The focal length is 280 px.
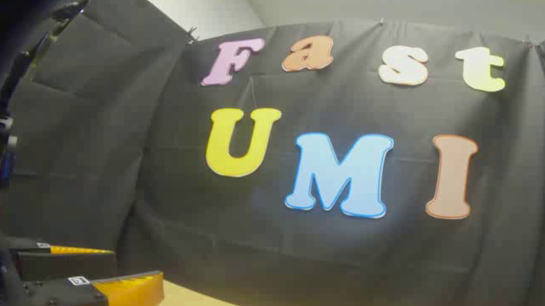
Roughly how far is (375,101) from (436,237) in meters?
0.532

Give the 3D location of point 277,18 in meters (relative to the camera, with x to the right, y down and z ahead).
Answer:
(-0.107, -1.526, 2.415)

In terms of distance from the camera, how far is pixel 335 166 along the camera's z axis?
81.4cm

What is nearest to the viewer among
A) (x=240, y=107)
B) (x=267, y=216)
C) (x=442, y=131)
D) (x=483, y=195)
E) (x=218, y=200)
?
(x=483, y=195)

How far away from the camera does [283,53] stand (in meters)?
1.081

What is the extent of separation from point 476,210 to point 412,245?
23.0 cm

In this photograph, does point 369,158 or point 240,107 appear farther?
point 240,107

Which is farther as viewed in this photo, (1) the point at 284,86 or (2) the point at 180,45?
(2) the point at 180,45

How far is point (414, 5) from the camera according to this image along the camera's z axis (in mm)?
1605

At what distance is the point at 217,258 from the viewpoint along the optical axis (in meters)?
0.889

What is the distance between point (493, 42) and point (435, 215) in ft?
2.832

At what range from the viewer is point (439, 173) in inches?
26.53

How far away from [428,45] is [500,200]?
711 millimetres

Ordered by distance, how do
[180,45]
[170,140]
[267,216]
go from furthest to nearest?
[180,45] → [170,140] → [267,216]

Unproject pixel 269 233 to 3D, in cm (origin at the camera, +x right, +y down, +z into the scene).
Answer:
(-1.8, 28.8, 83.4)

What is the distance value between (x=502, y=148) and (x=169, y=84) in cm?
151.8

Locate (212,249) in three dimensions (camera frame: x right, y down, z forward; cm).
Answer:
(-24.0, 36.8, 90.9)

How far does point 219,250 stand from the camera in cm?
89.4

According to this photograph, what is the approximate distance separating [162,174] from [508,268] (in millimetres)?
1357

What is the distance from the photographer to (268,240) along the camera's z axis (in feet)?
2.716

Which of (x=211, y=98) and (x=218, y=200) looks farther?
(x=211, y=98)

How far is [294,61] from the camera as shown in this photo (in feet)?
3.401

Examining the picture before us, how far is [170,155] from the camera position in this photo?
1.141 metres
